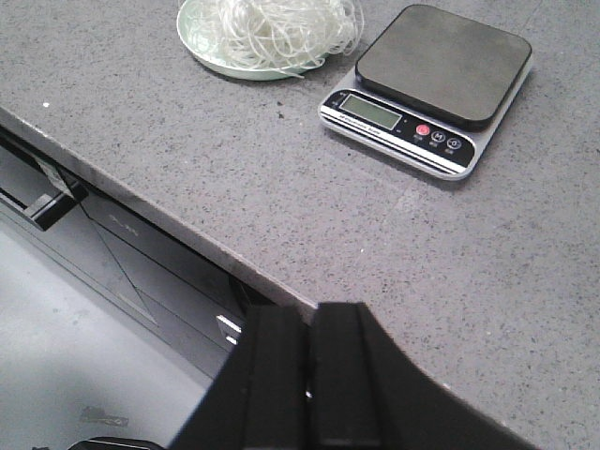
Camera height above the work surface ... 31.3 cm
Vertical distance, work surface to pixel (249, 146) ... 0.0 cm
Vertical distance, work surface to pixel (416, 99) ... 3.5 cm
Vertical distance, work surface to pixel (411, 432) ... 23.8 cm
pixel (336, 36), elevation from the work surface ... 4.2 cm
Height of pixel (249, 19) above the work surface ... 6.0 cm
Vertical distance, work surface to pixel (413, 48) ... 3.6 cm
